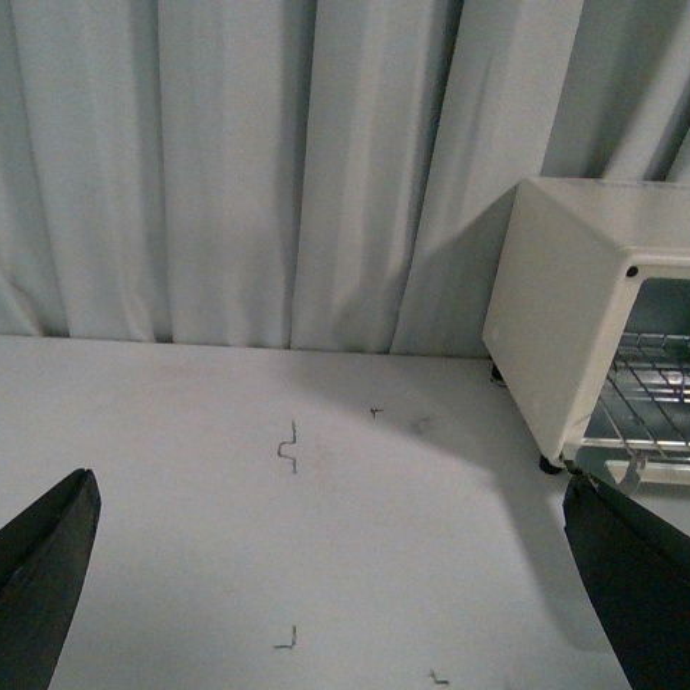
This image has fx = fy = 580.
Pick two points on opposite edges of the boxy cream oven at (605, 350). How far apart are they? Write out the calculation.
Real size ≈ 25.0 cm
Opposite edges: (605, 181), (605, 472)
Size in pixels = 472 − 181 = 291 px
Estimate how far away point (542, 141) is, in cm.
50.2
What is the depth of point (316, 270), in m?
0.58
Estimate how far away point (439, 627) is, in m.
0.36
